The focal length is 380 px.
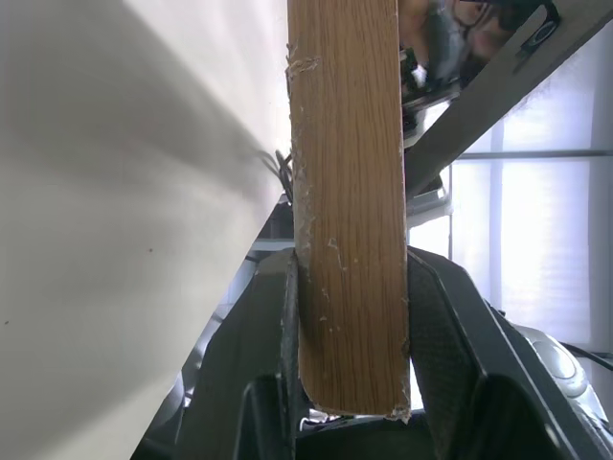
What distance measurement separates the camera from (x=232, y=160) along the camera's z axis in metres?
0.270

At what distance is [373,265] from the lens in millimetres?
83

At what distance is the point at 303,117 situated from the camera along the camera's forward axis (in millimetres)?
87

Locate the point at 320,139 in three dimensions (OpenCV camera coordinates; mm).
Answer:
(3, -21, 86)

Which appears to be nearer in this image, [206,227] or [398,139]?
[398,139]

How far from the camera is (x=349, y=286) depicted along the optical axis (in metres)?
0.084

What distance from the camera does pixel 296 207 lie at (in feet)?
0.294

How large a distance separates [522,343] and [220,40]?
240 millimetres

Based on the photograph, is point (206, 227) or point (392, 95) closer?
point (392, 95)

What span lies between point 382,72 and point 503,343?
0.061 meters

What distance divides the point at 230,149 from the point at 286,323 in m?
0.215

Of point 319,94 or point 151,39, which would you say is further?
point 151,39

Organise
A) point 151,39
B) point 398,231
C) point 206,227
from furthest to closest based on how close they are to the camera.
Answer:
point 206,227 > point 151,39 > point 398,231

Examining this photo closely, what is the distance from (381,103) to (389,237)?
0.030 meters

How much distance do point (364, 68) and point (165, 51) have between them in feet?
0.410

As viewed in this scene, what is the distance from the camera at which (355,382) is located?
8.5 centimetres

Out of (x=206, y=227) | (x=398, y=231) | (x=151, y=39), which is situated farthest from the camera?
(x=206, y=227)

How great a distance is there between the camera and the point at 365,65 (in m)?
0.085

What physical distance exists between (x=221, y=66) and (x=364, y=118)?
0.613 ft

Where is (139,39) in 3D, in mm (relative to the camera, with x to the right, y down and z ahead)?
(-68, -79, 153)

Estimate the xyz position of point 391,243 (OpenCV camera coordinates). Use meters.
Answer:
(0.018, 0.003, 0.082)

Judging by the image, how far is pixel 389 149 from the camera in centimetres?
8.3

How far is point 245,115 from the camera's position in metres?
0.298
